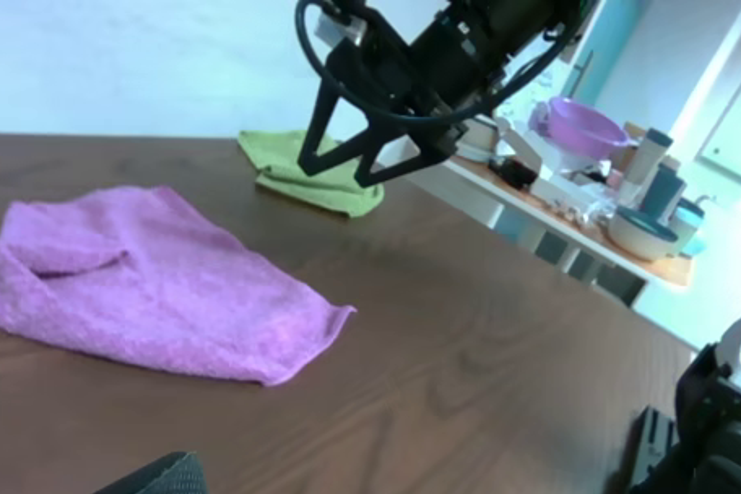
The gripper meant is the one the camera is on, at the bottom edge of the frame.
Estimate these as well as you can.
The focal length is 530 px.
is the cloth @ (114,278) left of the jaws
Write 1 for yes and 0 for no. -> 1
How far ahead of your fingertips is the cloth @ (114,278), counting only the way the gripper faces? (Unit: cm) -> around 31.8 centimetres
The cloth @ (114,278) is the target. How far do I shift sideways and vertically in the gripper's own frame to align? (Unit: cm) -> 26.7 centimetres to the left; 10.6 centimetres down
